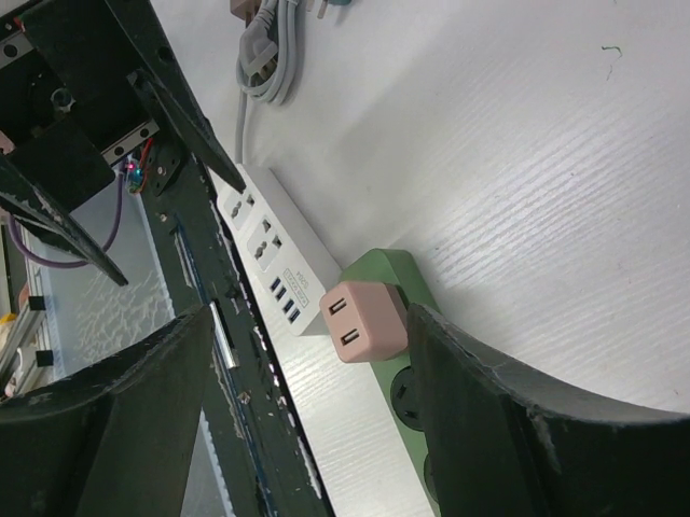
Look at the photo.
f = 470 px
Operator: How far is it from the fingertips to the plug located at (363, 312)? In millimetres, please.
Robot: 96
